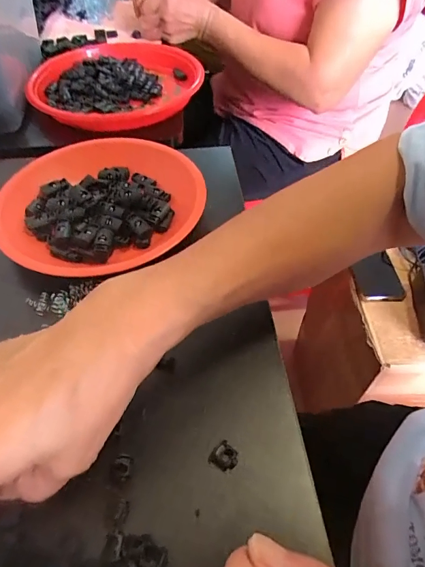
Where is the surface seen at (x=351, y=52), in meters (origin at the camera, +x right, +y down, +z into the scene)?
(0.232, -0.384, 0.635)

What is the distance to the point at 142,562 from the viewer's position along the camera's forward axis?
198 millimetres

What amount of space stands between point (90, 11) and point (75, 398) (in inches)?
35.96

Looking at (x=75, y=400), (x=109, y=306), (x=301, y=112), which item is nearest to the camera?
(x=75, y=400)

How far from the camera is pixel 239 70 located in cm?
73.5

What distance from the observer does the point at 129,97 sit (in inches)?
21.13

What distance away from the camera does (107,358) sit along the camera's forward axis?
0.186 m

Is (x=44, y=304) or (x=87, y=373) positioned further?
(x=44, y=304)

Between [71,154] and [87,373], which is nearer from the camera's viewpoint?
[87,373]

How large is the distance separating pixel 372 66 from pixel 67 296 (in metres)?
0.683

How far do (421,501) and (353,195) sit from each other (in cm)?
21.6

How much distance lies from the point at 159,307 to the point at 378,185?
164 mm

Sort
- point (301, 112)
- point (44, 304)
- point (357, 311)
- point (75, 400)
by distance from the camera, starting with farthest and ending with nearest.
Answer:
point (301, 112) → point (357, 311) → point (44, 304) → point (75, 400)

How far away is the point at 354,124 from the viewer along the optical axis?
2.493 feet

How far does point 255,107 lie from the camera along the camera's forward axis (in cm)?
78.3

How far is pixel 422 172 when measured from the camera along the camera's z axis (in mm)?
236

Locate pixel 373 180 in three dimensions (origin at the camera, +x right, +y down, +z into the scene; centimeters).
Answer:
(10.5, -6.8, 25.0)

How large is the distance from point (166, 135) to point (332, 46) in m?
0.299

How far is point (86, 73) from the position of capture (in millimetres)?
560

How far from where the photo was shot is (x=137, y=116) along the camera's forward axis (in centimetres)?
47.9

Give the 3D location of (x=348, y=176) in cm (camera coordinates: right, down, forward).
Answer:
(8.9, -7.0, 25.0)

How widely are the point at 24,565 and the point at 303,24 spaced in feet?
2.645

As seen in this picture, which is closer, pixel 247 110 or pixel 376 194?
pixel 376 194
